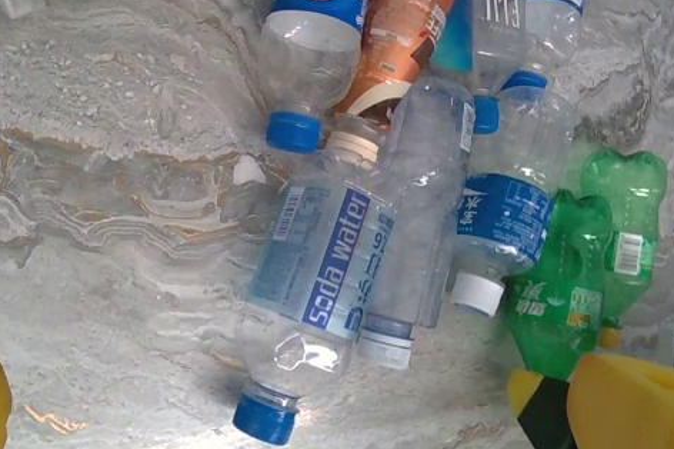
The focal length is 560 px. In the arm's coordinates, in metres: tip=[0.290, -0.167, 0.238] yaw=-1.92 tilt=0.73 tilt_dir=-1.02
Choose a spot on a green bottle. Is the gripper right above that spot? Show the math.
Green bottle: pixel (554, 299)
Going straight down, the gripper lands at: (74, 285)
Error right in the picture ≈ 0.306 m
Error up in the picture ≈ -0.017 m
Picture right, in the arm's axes = (cos(yaw), sin(yaw)) = (cos(-1.92), sin(-1.92)) = (-0.342, -0.940)
Picture up, in the arm's axes = (-sin(yaw), cos(yaw)) = (0.940, -0.342)
Move = error right × picture right + error up × picture up = 0.306 × (-0.342, -0.940) + (-0.017) × (0.940, -0.342) = (-0.121, -0.282) m
New position = tip + move = (0.290, -0.167) + (-0.121, -0.282) = (0.169, -0.449) m
Length of the move = √((-0.121)² + (-0.282)²) = 0.307 m
Lined up (within 0.02 m)? 0.307 ≥ 0.02, so no
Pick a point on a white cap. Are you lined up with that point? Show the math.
White cap: pixel (476, 292)
Going straight down, the gripper lands at: (74, 285)
Error right in the picture ≈ 0.248 m
Error up in the picture ≈ -0.011 m
Picture right, in the arm's axes = (cos(yaw), sin(yaw)) = (cos(-1.92), sin(-1.92)) = (-0.342, -0.940)
Picture up, in the arm's axes = (-sin(yaw), cos(yaw)) = (0.940, -0.342)
Move = error right × picture right + error up × picture up = 0.248 × (-0.342, -0.940) + (-0.011) × (0.940, -0.342) = (-0.095, -0.229) m
New position = tip + move = (0.290, -0.167) + (-0.095, -0.229) = (0.195, -0.396) m
Length of the move = √((-0.095)² + (-0.229)²) = 0.248 m
Lined up (within 0.02 m)? 0.248 ≥ 0.02, so no
